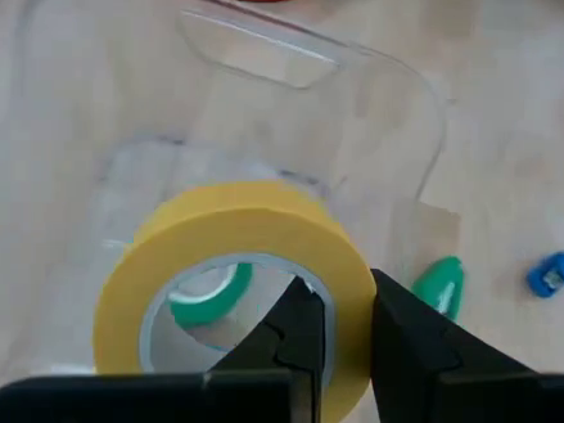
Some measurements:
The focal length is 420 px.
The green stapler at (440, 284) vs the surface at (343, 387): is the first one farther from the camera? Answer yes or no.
Yes
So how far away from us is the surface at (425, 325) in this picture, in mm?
The surface at (425, 325) sits about 73mm away.
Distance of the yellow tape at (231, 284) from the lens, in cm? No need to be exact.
Around 23cm.
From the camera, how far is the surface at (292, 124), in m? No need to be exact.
Estimated at 0.28m.
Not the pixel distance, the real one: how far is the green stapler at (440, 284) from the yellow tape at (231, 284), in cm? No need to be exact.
Roughly 12cm in a straight line.
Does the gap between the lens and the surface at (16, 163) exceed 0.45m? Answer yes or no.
No
